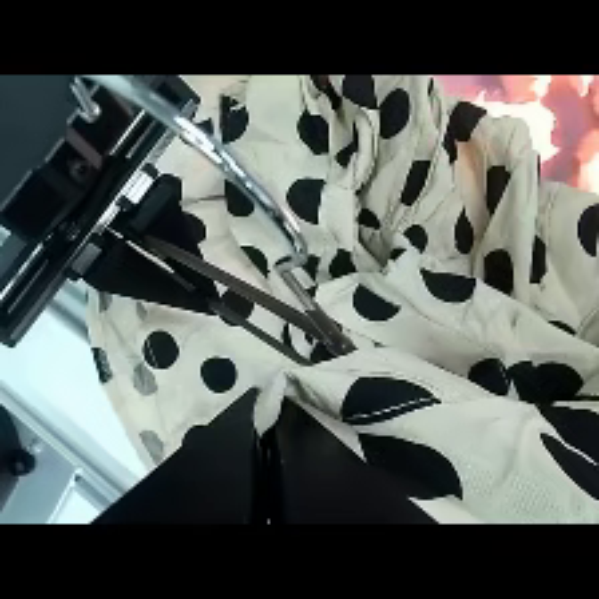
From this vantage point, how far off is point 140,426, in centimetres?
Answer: 45.6
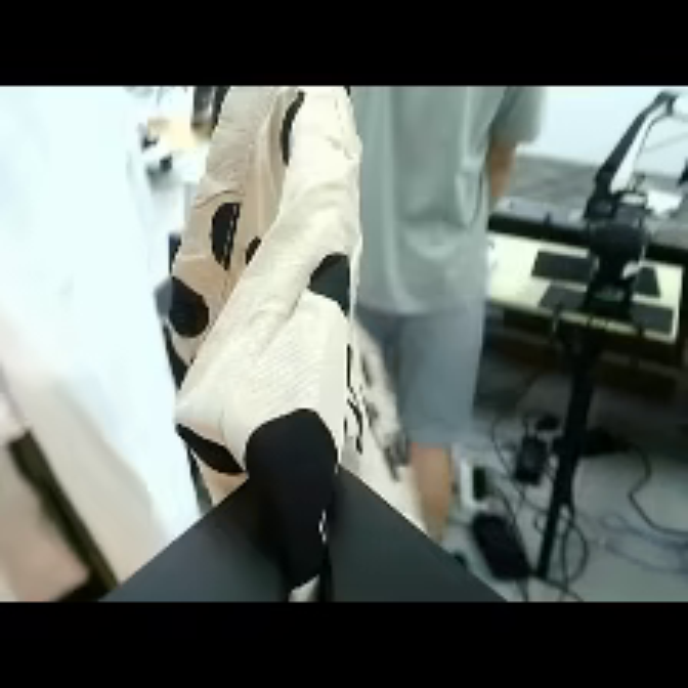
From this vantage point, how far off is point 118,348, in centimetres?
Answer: 53.1
